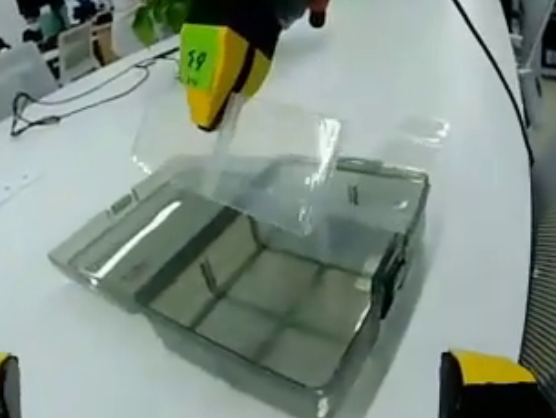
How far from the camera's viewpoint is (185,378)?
0.197 meters

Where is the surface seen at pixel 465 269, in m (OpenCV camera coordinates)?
(0.123, 0.040, 0.228)

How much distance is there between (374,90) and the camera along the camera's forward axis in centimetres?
50.2

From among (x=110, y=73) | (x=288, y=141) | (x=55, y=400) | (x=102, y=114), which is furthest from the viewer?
(x=110, y=73)

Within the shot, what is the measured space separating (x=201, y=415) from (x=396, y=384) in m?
0.101

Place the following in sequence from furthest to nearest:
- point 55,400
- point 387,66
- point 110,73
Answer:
point 110,73, point 387,66, point 55,400

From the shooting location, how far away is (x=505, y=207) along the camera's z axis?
0.267 meters

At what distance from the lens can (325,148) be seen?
154 mm

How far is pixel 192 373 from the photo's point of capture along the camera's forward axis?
199mm

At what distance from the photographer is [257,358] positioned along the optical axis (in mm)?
202

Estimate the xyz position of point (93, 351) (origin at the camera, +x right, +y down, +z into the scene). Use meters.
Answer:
(-0.116, 0.095, 0.217)

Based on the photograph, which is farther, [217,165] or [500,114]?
[500,114]

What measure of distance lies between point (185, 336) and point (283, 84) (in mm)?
488

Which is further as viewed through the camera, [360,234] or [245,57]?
[360,234]

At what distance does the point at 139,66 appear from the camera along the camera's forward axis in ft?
3.148

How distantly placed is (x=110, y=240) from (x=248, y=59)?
0.178m

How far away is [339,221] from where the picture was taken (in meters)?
0.287

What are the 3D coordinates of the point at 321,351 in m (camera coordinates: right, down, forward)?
(0.025, 0.077, 0.200)

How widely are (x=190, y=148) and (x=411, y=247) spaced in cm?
13.5

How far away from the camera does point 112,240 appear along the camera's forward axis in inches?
10.73

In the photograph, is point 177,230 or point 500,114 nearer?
point 177,230

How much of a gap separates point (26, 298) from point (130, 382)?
143 millimetres

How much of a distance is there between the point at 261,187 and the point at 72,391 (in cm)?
17.0
